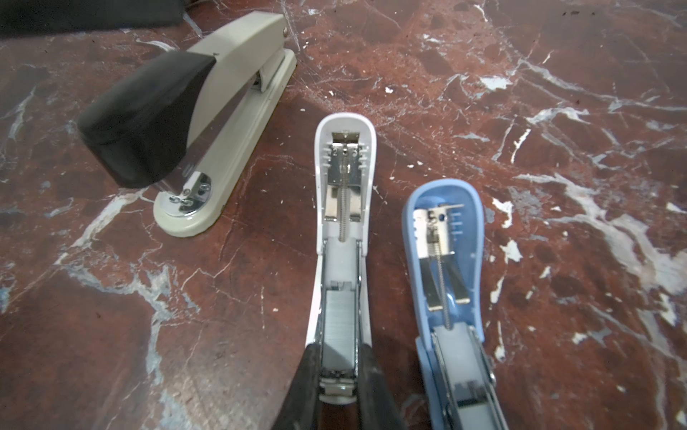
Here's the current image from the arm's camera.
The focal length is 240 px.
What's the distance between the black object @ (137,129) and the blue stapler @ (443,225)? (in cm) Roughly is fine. 12 cm
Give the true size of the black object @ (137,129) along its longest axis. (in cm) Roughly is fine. 6 cm
